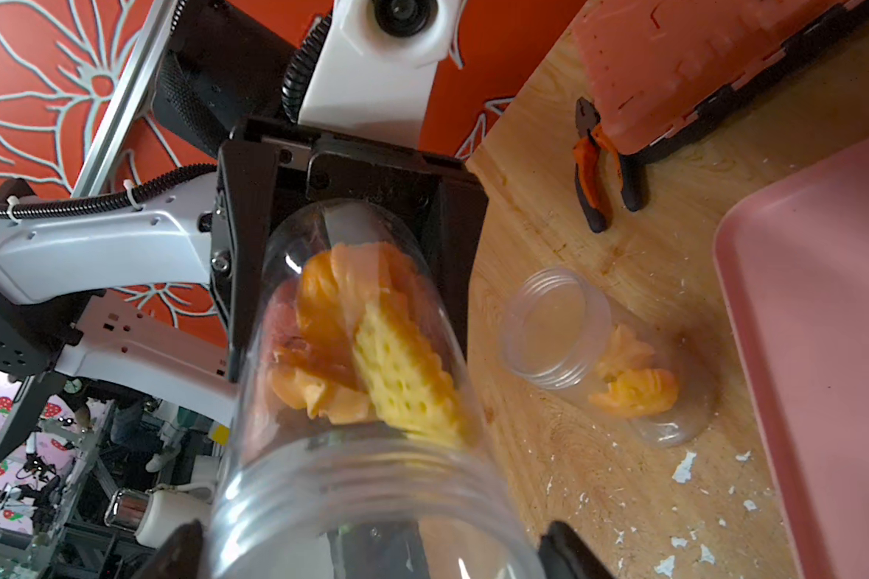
[request] Which way should a virtual pan shift the view, left or right, so that the jar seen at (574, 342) drifts toward the centre? Return JSON.
[reply] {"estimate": "right"}
[request] As the camera sees it, are both 'the gripper isn't left of the jar' and 'the jar isn't right of the gripper' true? Return JSON.
[reply] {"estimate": "no"}
